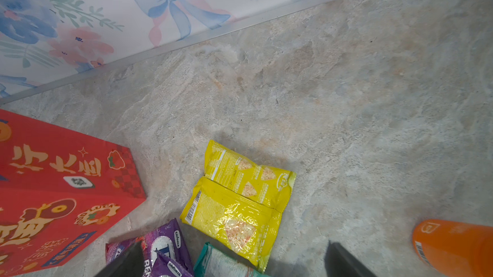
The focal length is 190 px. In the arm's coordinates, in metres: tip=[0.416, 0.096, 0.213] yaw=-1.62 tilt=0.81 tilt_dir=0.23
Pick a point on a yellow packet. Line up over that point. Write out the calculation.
Yellow packet: pixel (236, 201)
Going straight down, the gripper lands at: (270, 224)
Offset right in the picture ~ -0.042 m
Offset up in the picture ~ 0.029 m
Picture right, in the arm's axes = (cos(yaw), sin(yaw)) = (cos(-1.62), sin(-1.62)) = (-0.049, -0.999)
Picture up, in the arm's axes = (-sin(yaw), cos(yaw)) = (0.999, -0.049)
Move = offset right * picture right + offset up * picture up = -0.042 * (-0.049, -0.999) + 0.029 * (0.999, -0.049) = (0.031, 0.041) m
Goal = tip + move = (0.416, 0.096) + (0.031, 0.041) = (0.447, 0.137) m
Distance to move = sqrt(0.031**2 + 0.041**2) = 0.051 m
Lined up to begin with (within 0.02 m)? 0.051 >= 0.02, so no
